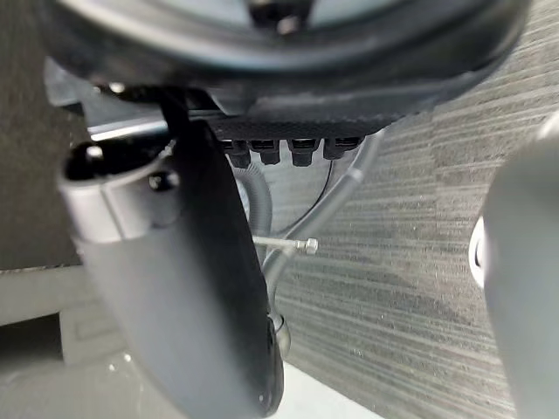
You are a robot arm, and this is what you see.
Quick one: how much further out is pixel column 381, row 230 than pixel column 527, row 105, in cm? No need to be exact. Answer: 22cm
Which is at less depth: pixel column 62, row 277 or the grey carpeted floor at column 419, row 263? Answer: pixel column 62, row 277
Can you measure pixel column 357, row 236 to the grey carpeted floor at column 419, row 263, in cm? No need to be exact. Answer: 17cm
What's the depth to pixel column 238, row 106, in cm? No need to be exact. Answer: 6cm
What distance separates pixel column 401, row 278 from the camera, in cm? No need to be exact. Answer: 65cm
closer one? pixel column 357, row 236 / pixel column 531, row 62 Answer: pixel column 531, row 62
